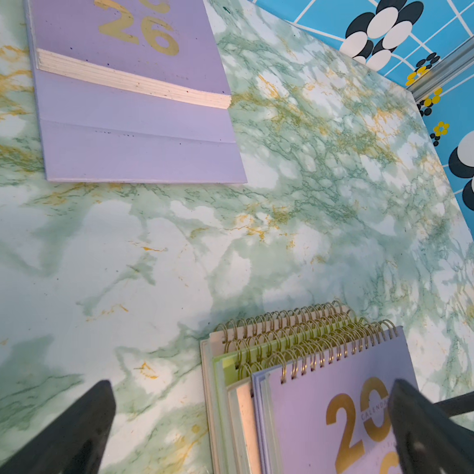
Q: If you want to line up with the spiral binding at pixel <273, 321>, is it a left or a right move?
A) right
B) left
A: A) right
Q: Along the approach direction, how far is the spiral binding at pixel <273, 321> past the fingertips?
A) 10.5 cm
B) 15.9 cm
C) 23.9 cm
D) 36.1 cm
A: A) 10.5 cm
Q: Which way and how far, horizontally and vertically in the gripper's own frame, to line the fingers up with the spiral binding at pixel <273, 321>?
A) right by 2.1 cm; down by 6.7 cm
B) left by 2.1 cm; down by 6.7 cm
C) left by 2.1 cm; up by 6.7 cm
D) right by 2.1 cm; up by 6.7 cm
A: A) right by 2.1 cm; down by 6.7 cm
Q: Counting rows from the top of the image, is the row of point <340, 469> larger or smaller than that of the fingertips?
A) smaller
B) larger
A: B) larger
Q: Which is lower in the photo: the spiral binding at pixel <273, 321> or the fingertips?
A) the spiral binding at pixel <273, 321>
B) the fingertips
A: B) the fingertips
